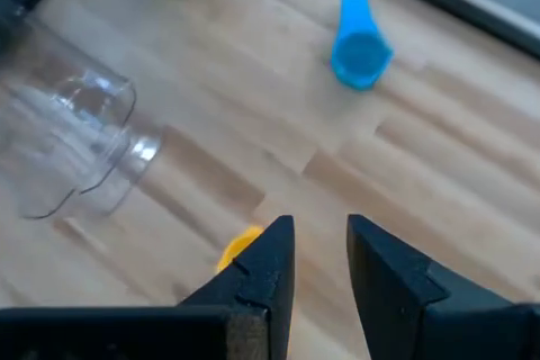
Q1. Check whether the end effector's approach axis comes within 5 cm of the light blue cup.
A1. no

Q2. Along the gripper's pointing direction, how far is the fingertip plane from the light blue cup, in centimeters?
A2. In the pointing direction, the distance still to close between the jaws and the light blue cup is 36.8 cm.

